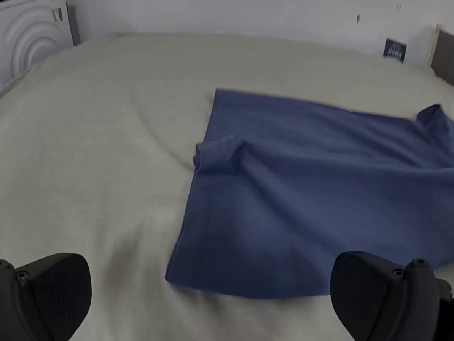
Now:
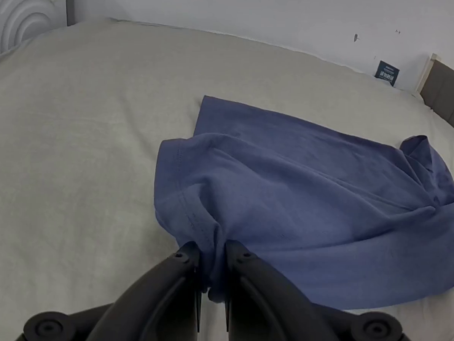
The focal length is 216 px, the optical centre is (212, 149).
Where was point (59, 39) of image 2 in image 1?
[67, 58]
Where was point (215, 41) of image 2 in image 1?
[220, 41]
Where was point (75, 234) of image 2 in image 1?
[98, 232]
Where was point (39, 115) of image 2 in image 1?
[56, 128]
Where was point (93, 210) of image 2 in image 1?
[115, 207]
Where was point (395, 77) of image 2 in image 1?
[403, 53]
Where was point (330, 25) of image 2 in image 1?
[331, 10]
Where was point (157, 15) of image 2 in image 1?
[160, 24]
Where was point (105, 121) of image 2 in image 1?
[120, 126]
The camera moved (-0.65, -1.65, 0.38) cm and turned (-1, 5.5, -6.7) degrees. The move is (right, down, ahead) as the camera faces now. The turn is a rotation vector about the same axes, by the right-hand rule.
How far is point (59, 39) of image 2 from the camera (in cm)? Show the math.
Same point in image 1: (67, 58)
Lens distortion: too large to triangulate
Depth ≈ 58.7 cm
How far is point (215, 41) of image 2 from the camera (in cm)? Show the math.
Same point in image 1: (220, 41)
Lens distortion: too large to triangulate
Depth ≈ 72.9 cm
